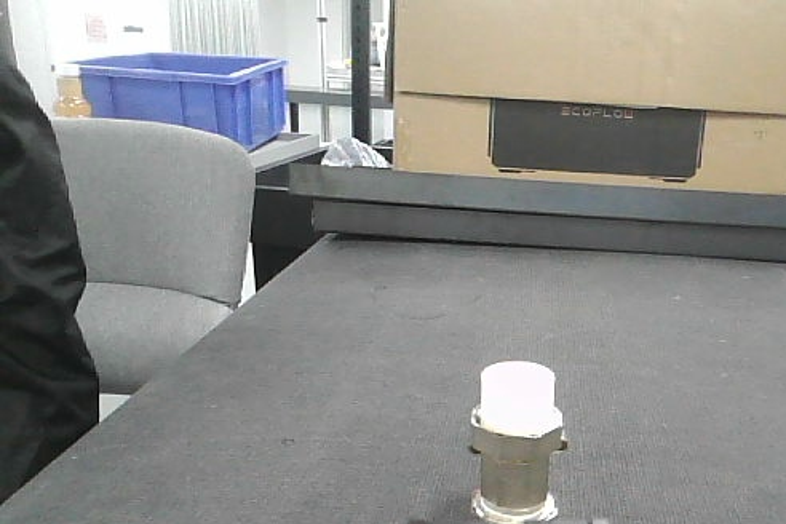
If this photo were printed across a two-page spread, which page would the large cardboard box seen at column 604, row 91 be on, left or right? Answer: right
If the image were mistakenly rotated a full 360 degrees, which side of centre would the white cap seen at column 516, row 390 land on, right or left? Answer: right
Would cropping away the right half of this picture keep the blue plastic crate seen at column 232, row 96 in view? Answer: yes
